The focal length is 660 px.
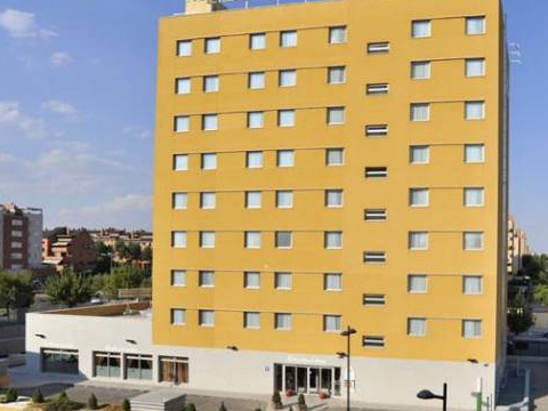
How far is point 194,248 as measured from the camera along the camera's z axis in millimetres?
49506

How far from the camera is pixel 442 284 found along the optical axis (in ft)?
139

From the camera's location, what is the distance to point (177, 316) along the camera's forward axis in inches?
1965

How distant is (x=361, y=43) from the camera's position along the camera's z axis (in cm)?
4486

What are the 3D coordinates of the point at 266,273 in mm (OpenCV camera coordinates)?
(-495, 4758, 46918)

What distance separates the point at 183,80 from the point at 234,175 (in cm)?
855

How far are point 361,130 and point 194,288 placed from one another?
54.9ft

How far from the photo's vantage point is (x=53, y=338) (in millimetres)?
53752

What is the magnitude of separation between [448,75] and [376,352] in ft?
61.7

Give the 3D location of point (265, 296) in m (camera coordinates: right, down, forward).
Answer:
(-0.57, 6.35, 46.88)

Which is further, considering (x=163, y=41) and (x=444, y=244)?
(x=163, y=41)

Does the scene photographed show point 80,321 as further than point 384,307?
Yes

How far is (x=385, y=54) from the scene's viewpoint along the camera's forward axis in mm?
44323

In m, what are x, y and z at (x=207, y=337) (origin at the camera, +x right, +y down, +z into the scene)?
(-4.76, 9.47, 48.52)

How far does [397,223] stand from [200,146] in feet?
52.0

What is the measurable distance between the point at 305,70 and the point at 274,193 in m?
8.89

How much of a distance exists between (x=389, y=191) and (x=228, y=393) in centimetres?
1798

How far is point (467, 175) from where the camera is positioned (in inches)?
1656

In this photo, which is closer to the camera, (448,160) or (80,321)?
(448,160)

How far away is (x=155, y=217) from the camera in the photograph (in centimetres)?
5107

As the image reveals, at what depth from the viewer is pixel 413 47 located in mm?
43654
